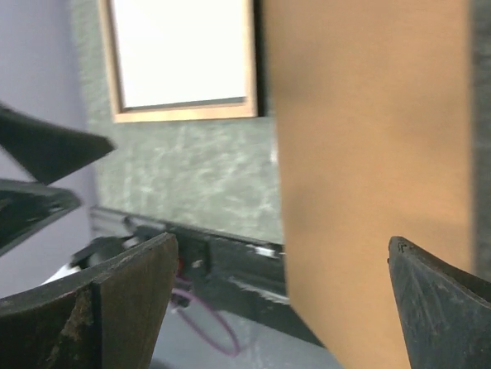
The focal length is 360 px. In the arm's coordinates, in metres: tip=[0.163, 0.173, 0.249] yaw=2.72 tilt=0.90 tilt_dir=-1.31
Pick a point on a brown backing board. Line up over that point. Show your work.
Brown backing board: at (369, 64)
Spot straight below the gripper: (388, 199)
Offset right in the picture ≈ -0.020 m
Offset up in the picture ≈ 0.084 m
Picture right, in the arm's axes = (cos(yaw), sin(yaw)) = (cos(2.72), sin(2.72)) = (-0.912, 0.409)
Picture up, in the arm's axes = (-sin(yaw), cos(yaw)) = (-0.409, -0.912)
Move = offset right × picture right + offset up × picture up = -0.020 × (-0.912, 0.409) + 0.084 × (-0.409, -0.912) = (-0.016, -0.085) m
Goal = tip + move = (0.163, 0.173) + (-0.016, -0.085) = (0.147, 0.088) m
Length of the move = √((-0.016)² + (-0.085)²) = 0.086 m
Lined up before the move (within 0.02 m)? 0.086 ≥ 0.02, so no
